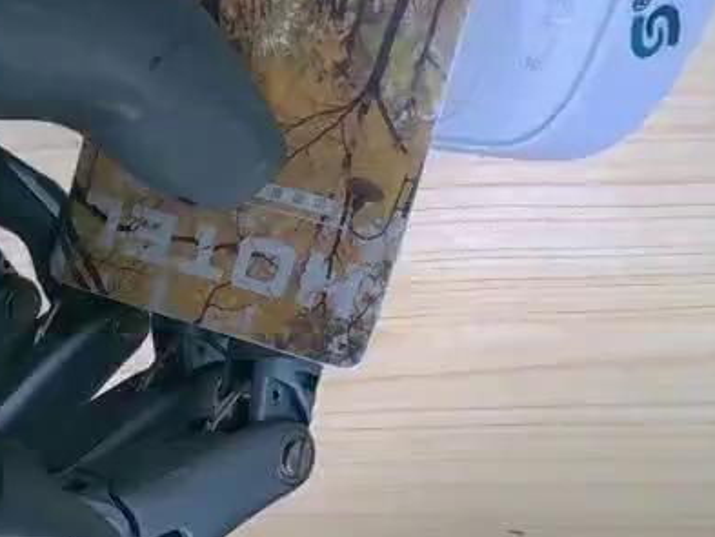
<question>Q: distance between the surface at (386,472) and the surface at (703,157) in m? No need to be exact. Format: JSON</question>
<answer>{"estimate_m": 0.15}</answer>
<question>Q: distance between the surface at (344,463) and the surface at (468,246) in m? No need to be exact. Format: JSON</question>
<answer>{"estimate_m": 0.11}</answer>
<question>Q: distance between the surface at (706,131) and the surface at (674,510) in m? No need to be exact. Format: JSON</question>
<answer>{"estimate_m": 0.17}</answer>
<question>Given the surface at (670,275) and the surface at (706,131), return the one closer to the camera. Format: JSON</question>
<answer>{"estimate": "surface at (706,131)"}</answer>
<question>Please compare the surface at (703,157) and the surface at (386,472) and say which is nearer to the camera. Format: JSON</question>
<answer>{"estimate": "surface at (703,157)"}</answer>
